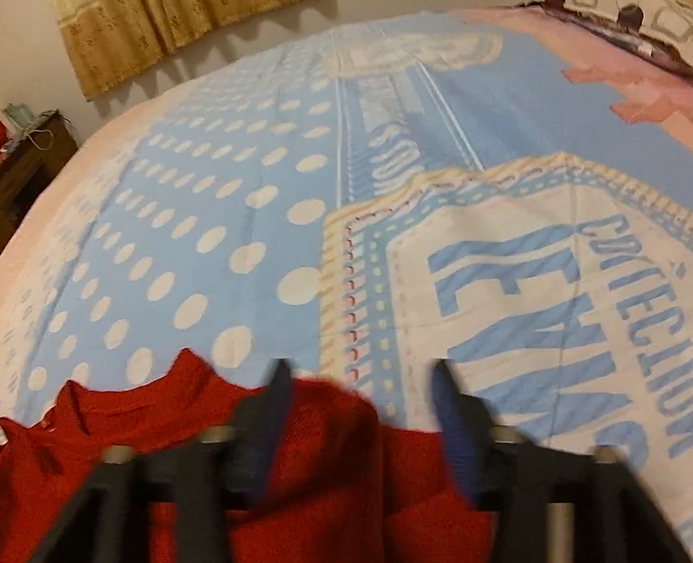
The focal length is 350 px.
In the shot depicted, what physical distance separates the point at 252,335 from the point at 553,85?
0.435 meters

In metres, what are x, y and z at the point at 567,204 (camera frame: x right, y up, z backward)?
(0.157, 0.055, -0.208)

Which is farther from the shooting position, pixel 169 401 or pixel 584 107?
pixel 584 107

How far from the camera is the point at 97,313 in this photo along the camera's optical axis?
0.275 m

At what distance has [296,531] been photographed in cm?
11.8

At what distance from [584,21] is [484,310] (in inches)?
33.12

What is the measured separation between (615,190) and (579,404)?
0.584ft

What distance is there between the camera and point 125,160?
51.2 centimetres

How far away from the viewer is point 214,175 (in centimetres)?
36.2

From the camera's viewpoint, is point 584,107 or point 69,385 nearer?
point 69,385

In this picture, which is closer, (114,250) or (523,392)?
(523,392)

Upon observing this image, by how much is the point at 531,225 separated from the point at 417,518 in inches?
7.33

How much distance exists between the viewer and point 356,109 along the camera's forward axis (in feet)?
1.209

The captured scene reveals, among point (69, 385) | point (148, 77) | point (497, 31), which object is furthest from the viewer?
point (148, 77)

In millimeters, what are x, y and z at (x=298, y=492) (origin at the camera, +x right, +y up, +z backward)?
(-22, -92, -131)

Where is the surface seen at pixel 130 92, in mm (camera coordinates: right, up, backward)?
(-1305, 1120, -1551)

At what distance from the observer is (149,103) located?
2.826 feet

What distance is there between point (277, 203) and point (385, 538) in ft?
0.836

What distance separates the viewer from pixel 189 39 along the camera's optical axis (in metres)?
1.333

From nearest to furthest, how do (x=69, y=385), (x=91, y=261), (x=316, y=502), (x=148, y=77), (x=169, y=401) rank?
1. (x=316, y=502)
2. (x=169, y=401)
3. (x=69, y=385)
4. (x=91, y=261)
5. (x=148, y=77)

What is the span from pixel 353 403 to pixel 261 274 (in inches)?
4.77

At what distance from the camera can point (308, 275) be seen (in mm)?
227

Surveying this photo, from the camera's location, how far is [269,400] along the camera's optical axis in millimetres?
95
